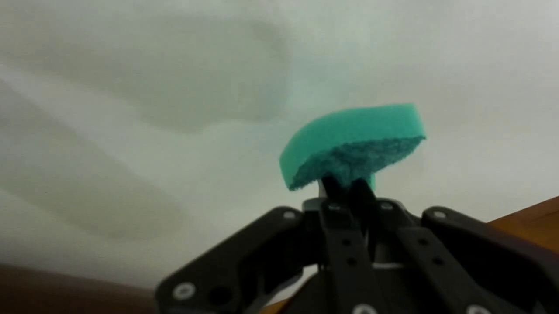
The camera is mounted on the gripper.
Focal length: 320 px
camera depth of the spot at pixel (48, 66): 16 cm
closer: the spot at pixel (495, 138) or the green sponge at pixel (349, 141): the green sponge at pixel (349, 141)
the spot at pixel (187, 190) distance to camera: 25 cm
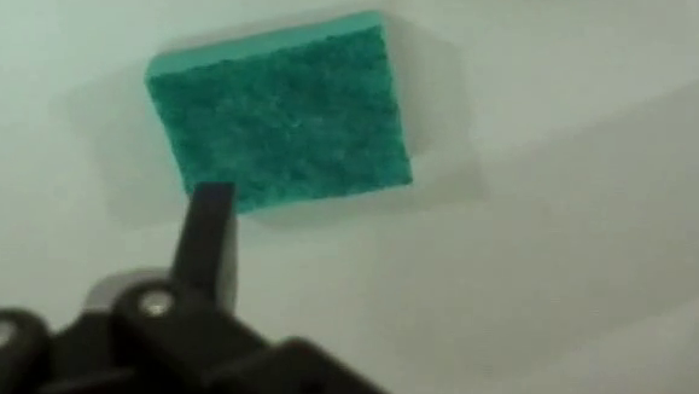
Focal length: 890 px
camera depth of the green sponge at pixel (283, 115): 31 cm
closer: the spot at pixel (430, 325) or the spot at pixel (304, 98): the spot at pixel (304, 98)
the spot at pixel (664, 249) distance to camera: 35 cm
